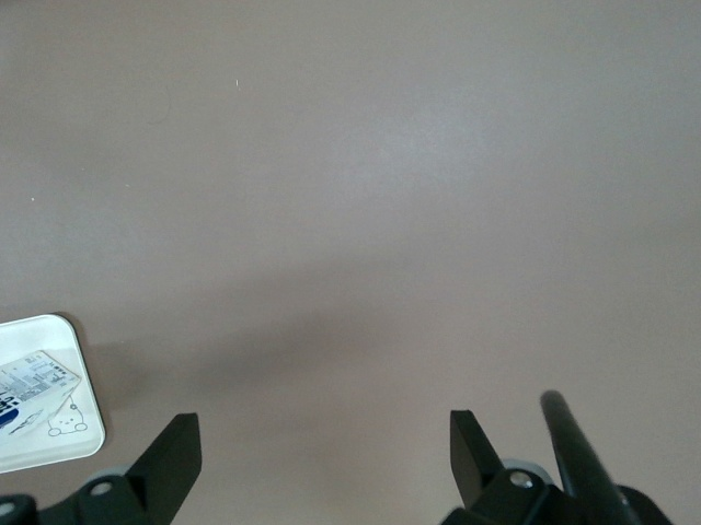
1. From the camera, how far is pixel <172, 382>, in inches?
About 24.1 inches.
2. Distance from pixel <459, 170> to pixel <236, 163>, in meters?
About 0.298 meters.
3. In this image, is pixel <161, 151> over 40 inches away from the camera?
No.
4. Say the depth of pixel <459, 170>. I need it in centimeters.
About 56.3 centimeters.
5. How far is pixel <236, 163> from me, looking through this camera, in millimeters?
About 567 millimeters.
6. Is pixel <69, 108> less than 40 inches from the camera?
Yes.
